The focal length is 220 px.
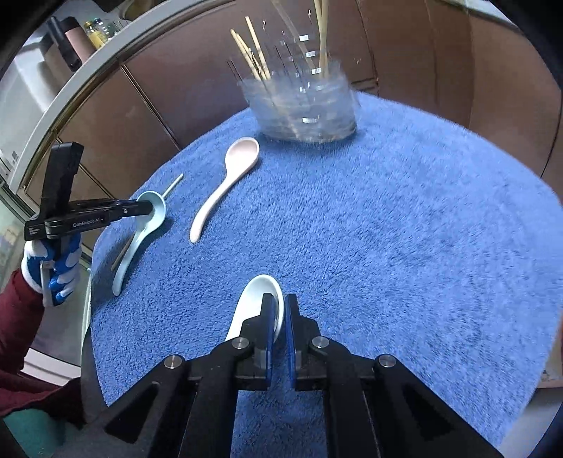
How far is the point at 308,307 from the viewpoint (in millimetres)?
153

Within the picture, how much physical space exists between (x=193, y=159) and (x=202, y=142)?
5.8 cm

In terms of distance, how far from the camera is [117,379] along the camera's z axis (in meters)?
0.165

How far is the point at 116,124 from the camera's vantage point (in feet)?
1.127

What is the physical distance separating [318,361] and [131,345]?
22.7cm

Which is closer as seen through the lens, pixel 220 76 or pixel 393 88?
pixel 220 76

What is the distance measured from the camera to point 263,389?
63 millimetres

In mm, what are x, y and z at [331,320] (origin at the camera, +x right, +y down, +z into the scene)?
(37, 52, 142)

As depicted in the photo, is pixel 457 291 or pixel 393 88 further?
pixel 393 88

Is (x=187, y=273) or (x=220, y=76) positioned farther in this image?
(x=220, y=76)

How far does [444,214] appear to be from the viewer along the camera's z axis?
149mm

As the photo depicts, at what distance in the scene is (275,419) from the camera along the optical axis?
0.372ft

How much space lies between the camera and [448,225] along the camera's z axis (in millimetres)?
143

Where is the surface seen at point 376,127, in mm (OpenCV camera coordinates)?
(133, -159, 239)

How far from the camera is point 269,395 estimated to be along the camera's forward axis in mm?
125

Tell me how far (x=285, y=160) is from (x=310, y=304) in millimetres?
179
